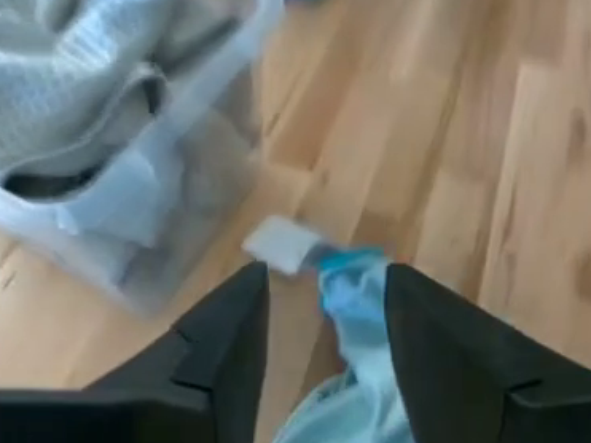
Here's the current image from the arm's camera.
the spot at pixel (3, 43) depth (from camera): 26.3cm
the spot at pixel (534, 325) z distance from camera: 32.0cm
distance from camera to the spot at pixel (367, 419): 20.5cm
